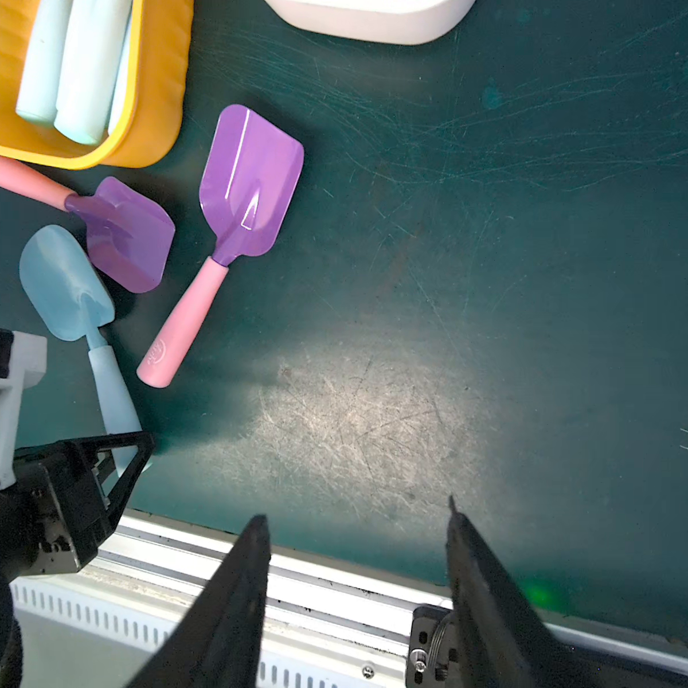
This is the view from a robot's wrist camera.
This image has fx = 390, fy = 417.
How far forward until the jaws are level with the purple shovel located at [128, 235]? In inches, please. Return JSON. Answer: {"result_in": 9.3}
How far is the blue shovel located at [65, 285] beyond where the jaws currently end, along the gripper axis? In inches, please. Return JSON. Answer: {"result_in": 9.3}
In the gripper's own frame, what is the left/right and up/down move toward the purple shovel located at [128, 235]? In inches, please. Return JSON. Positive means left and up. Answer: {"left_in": 6.9, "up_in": 0.5}
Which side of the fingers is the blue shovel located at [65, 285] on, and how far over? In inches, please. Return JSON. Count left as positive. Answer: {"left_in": 9.5}
